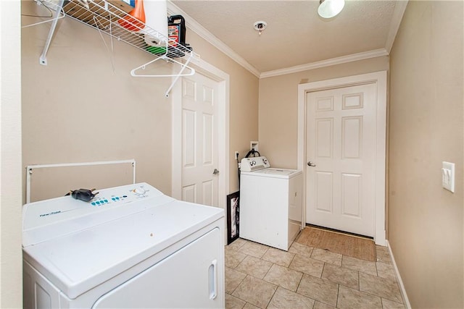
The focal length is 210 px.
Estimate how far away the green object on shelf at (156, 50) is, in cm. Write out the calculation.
Edges: (145, 50), (166, 51)
Physical size ~ 15.6 cm
Apparent size = sqrt((166 - 145)**2 + (51 - 50)**2) = 21 px
Depth = focal length * physical size / apparent size = 210 * 15.6 / 21 = 156.0 cm
